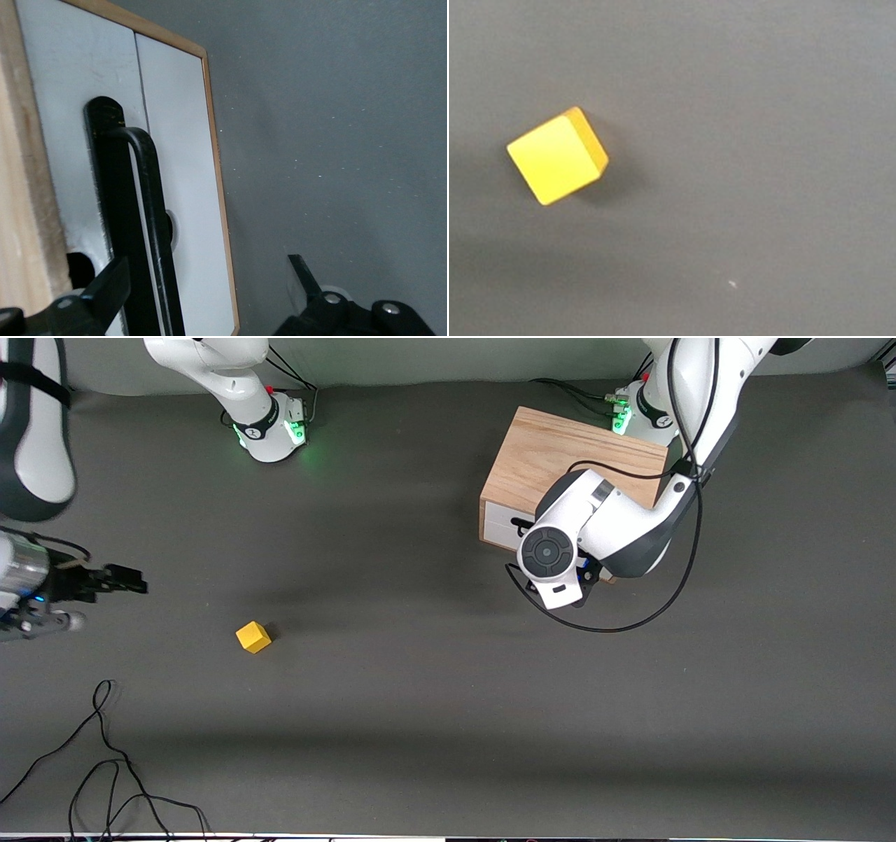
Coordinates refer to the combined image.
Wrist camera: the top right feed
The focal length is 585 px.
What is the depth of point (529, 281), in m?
0.497
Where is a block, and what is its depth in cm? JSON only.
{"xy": [556, 155], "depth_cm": 41.0}
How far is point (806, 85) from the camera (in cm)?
43.9
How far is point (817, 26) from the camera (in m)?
0.426
